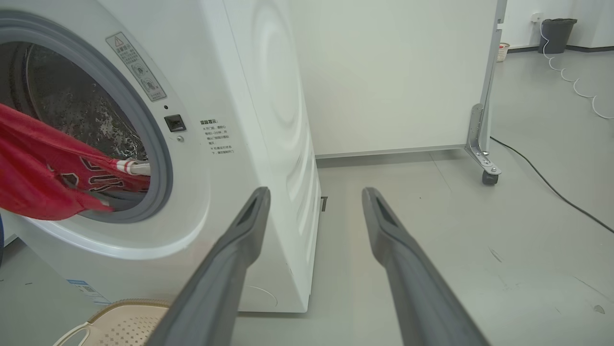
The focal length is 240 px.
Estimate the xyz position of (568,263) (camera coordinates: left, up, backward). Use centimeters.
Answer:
(-58.5, -20.6, -49.4)

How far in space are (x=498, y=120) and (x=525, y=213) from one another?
2.230 ft

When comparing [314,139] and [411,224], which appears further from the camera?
[314,139]

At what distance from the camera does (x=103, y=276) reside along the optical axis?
0.482 m

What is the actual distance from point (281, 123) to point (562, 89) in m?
1.805

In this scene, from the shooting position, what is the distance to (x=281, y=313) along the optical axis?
0.519 meters

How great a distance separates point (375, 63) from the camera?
74.1 cm

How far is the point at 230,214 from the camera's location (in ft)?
1.123

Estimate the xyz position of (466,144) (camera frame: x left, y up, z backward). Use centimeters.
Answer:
(-58.6, 10.0, -86.0)

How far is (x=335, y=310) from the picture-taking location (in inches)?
19.98

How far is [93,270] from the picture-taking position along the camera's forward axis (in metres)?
0.473

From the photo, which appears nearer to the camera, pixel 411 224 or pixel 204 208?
pixel 204 208

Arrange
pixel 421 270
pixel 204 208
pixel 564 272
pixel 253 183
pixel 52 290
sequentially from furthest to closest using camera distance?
1. pixel 52 290
2. pixel 564 272
3. pixel 204 208
4. pixel 253 183
5. pixel 421 270

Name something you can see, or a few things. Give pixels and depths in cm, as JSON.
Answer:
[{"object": "white partition panel", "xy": [394, 71], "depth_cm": 74.8}]

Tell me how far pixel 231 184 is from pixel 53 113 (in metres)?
0.424

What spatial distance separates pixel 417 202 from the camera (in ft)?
2.474

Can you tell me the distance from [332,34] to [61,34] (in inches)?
25.21

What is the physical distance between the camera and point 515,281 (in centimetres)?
49.1
